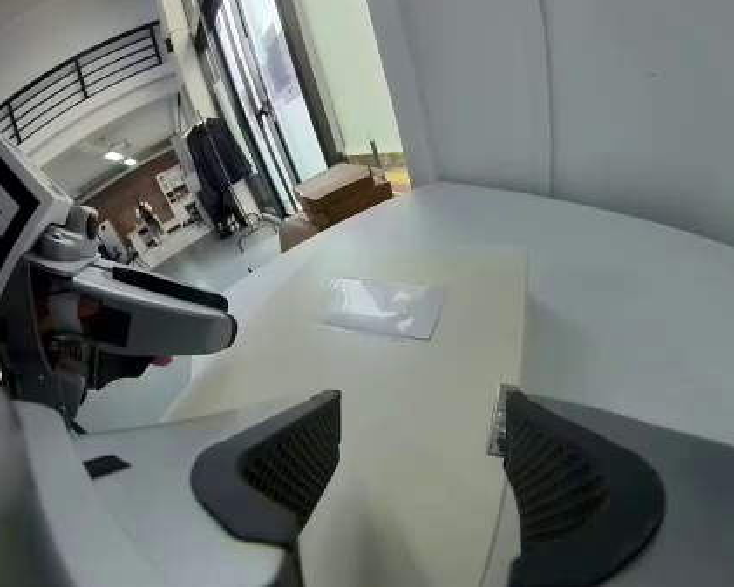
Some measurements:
Q: Range to the folder at pixel (380,357) (cm)?
A: Its depth is about 17.3 cm.
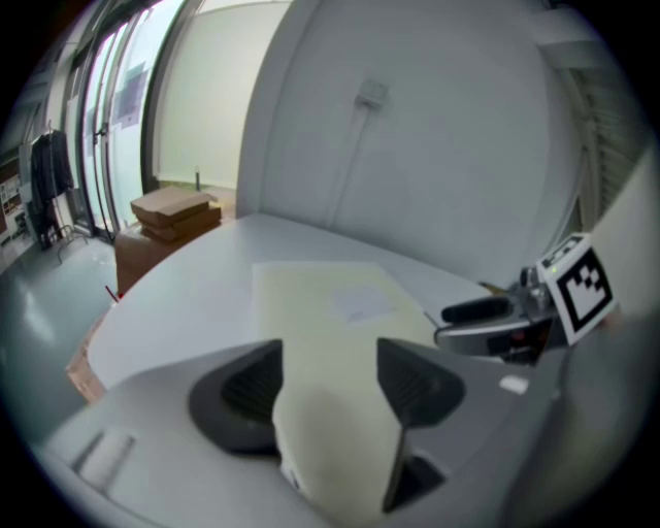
Q: Range to the folder at pixel (330,299) (cm)?
A: Its depth is about 20.7 cm.
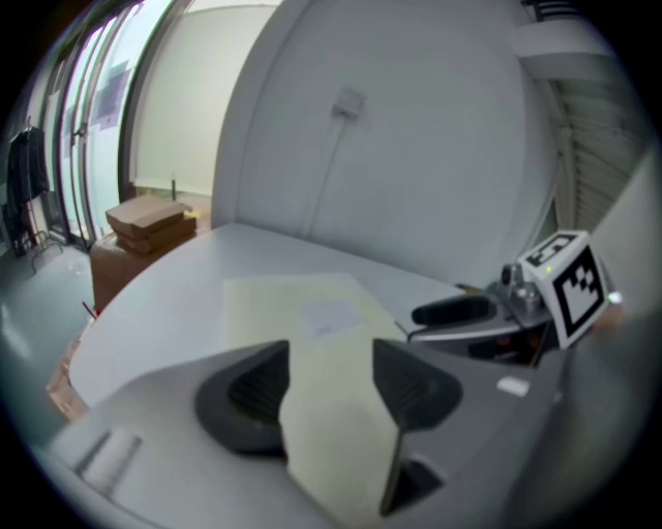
Q: Range to the folder at pixel (301,305) (cm)?
A: Its depth is about 22.1 cm.
